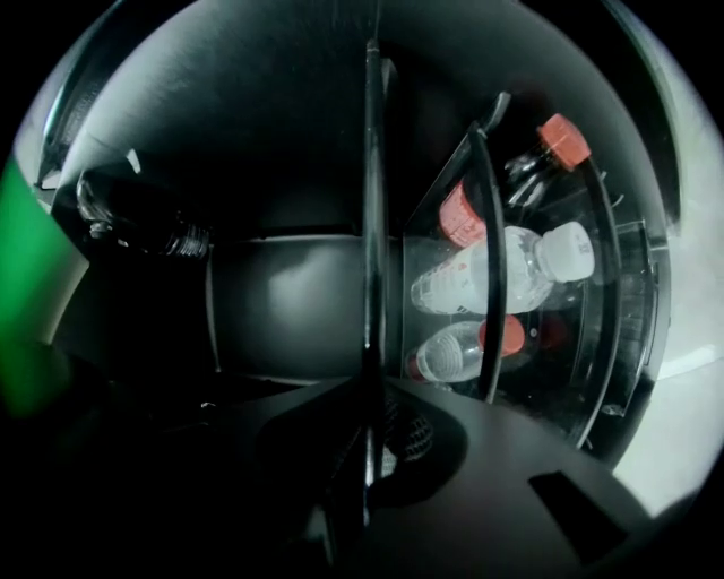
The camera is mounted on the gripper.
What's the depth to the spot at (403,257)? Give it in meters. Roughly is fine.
Roughly 0.30 meters from the viewpoint.
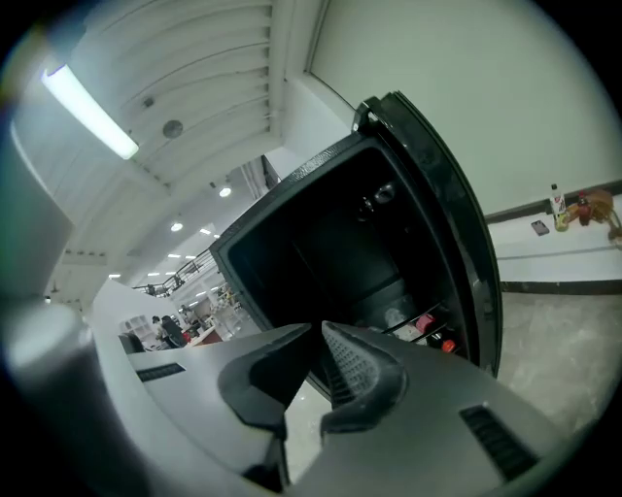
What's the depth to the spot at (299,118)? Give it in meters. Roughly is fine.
Roughly 1.54 meters from the viewpoint.
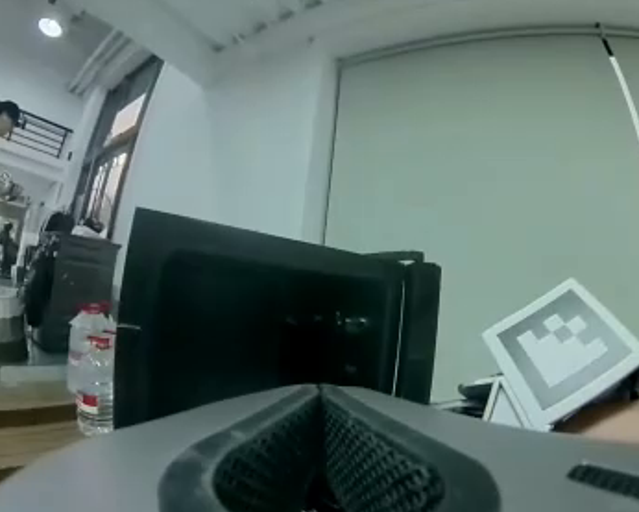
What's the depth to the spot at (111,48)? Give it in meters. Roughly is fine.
Roughly 3.87 meters from the viewpoint.
